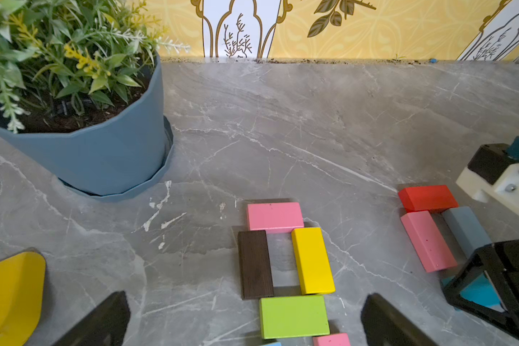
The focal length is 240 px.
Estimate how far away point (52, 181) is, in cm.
27.4
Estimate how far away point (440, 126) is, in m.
0.388
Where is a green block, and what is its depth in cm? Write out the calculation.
Location: (292, 316)
Edges: (260, 318), (326, 314)
Apparent size = sqrt((326 - 260)^2 + (318 - 314)^2) = 66 px
True size ≈ 6.0 cm
Distance from the camera = focal length * true size / apparent size = 240 * 6.0 / 66 = 21.8 cm
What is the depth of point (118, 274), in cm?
23.2
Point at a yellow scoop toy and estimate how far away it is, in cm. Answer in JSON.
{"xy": [0, 301], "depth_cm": 19.4}
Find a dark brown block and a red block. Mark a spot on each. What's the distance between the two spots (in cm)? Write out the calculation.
Dark brown block: at (254, 258), depth ≈ 23.9 cm
Red block: at (434, 199), depth ≈ 29.5 cm
Difference across the image ≈ 22.8 cm
Depth difference = 29.5 - 23.9 = 5.6 cm
Straight-line distance = sqrt(difference across the image^2 + depth difference^2) = sqrt(22.8^2 + 5.6^2) = 23.5 cm
